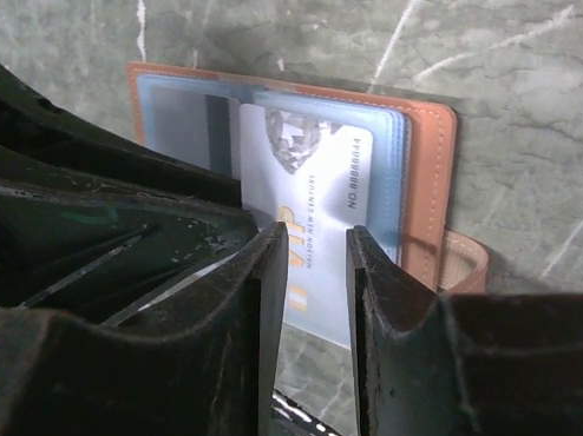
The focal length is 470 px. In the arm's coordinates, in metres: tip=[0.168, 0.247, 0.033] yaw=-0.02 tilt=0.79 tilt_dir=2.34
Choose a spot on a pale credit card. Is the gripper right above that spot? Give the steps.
Pale credit card: at (306, 166)
Where the gripper would land: (356, 208)
Gap right in the picture ≈ -0.021 m
Gap up in the picture ≈ 0.012 m
Picture right, in the arm's axes = (cos(yaw), sin(yaw)) = (cos(-0.02), sin(-0.02)) = (1.000, -0.020)
Picture up, in the arm's axes = (-sin(yaw), cos(yaw)) = (0.020, 1.000)
Move = gap right · picture right + gap up · picture up = -0.021 · (1.000, -0.020) + 0.012 · (0.020, 1.000) = (-0.021, 0.012) m
Target = tip + move = (0.168, 0.247) + (-0.021, 0.012) = (0.147, 0.259) m
Length of the move = √((-0.021)² + 0.012²) = 0.024 m
Lined up (within 0.02 m)? 0.024 ≥ 0.02, so no
